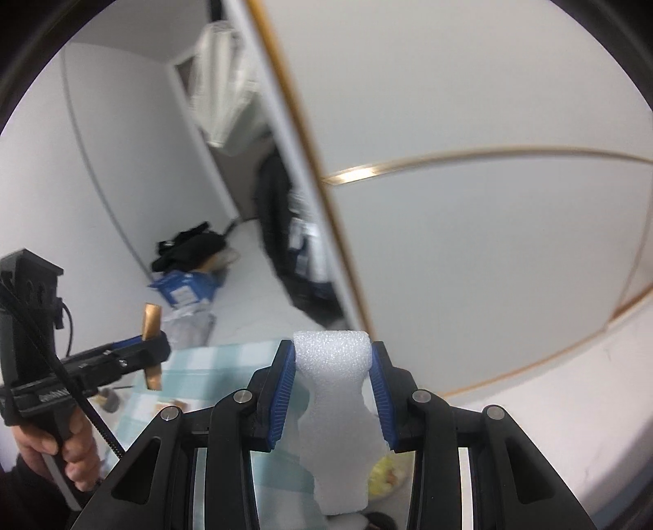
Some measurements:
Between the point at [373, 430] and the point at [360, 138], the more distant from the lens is the point at [360, 138].
